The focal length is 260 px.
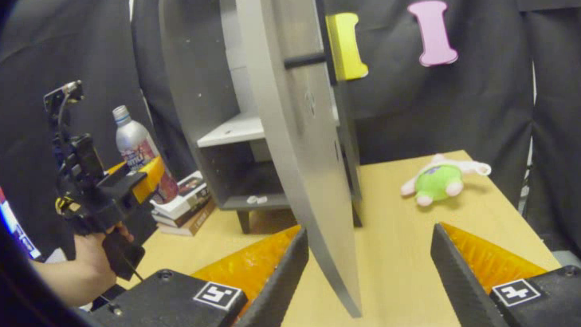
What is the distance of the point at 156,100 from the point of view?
1030 mm

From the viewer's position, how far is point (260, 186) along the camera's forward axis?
25.73 inches

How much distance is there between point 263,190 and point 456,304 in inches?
22.28

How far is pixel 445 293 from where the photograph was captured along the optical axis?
342mm

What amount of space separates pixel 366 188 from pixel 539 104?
0.781 m

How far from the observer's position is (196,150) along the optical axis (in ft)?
1.783

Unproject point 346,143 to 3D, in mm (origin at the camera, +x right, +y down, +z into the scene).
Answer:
(107, -44, 478)

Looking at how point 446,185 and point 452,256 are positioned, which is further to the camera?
point 446,185

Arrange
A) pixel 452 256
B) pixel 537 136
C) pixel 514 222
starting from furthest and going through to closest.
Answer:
pixel 537 136 > pixel 514 222 > pixel 452 256

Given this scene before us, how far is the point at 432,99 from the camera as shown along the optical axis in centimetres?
76.5

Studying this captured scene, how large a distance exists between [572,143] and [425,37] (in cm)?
72.1

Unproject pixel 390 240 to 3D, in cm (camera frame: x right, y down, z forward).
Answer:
(20.9, 20.1, 51.5)

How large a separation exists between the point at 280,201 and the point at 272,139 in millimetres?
440

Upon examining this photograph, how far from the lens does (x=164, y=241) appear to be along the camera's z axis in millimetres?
723

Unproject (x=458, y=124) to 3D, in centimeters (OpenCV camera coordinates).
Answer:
(61.2, -15.5, 77.7)

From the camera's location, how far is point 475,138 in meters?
0.782

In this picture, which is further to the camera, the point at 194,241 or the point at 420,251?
the point at 194,241

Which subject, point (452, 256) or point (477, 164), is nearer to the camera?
point (452, 256)

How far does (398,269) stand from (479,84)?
0.779 meters

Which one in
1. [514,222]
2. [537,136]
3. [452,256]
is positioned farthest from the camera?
[537,136]

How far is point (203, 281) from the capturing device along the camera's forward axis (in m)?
0.089

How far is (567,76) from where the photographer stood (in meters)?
0.406

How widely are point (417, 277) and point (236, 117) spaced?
607 millimetres
